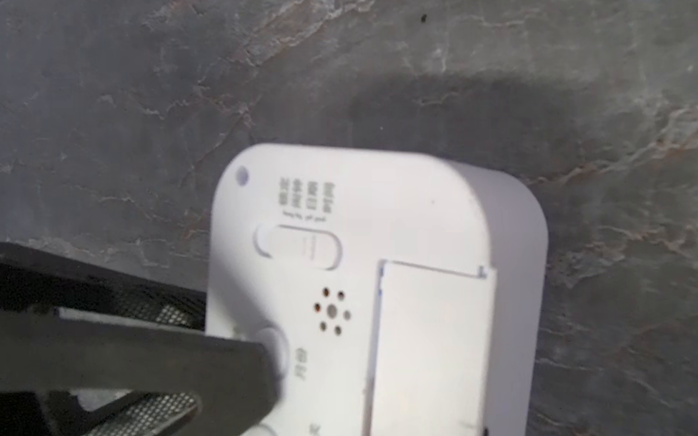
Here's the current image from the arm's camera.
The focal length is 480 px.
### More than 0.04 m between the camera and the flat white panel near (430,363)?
yes

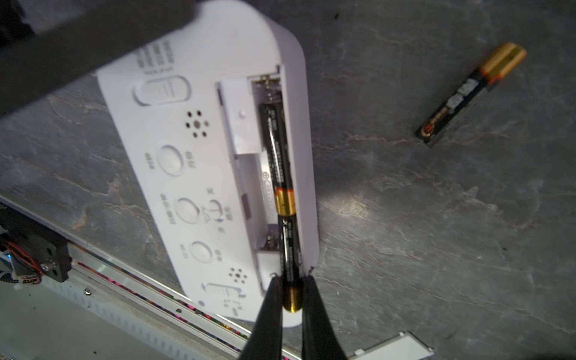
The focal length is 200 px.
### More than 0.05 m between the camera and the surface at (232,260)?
yes

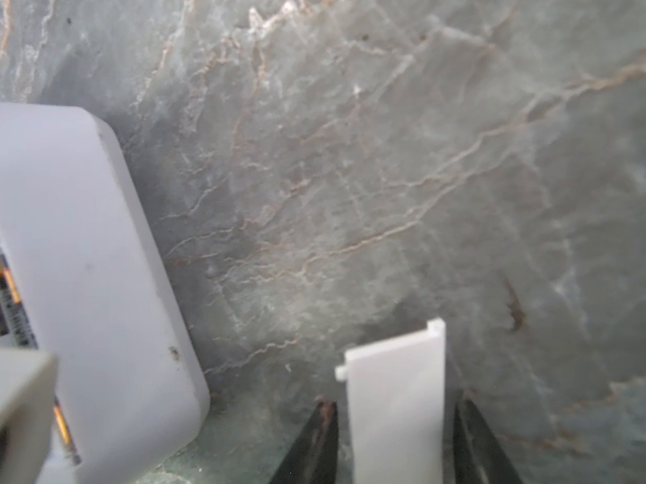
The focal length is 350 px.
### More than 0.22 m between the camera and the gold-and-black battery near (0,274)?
no

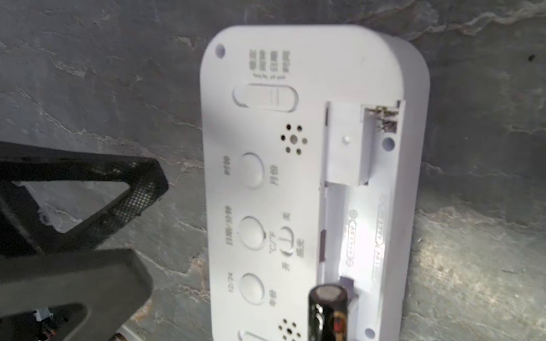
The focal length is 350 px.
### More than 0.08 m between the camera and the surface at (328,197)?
yes

